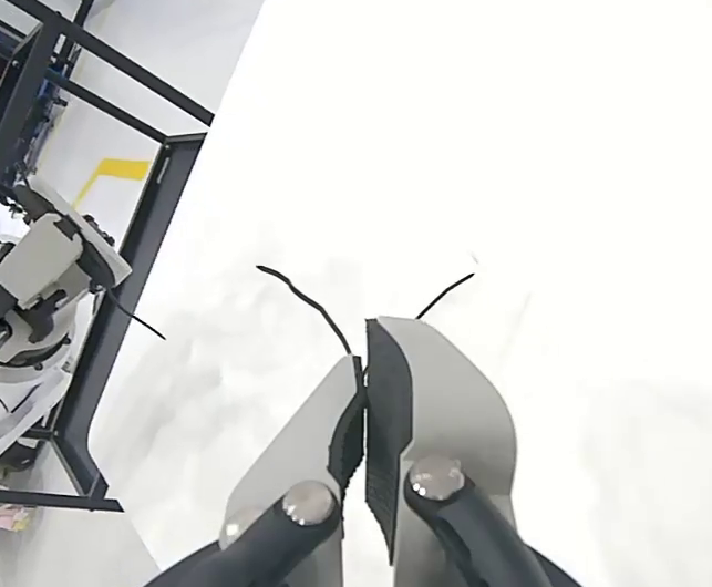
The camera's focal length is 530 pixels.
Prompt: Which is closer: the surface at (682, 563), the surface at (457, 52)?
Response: surface at (682, 563)

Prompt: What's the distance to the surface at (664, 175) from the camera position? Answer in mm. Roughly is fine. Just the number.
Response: 245

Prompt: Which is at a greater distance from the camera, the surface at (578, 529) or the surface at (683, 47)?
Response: surface at (683, 47)

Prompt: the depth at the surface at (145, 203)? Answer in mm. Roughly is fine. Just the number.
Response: 1331

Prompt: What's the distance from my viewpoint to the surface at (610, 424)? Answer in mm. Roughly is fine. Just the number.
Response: 221

